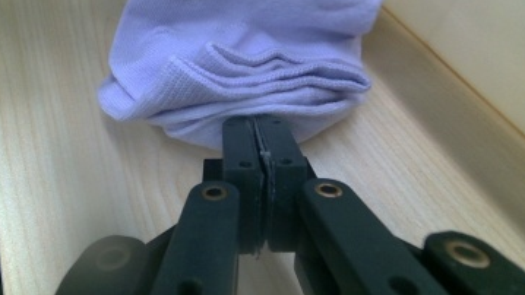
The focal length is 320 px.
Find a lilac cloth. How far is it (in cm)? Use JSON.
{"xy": [209, 66], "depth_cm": 8.8}
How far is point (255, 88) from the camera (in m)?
0.088
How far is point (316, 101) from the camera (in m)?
0.092
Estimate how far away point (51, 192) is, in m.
0.123
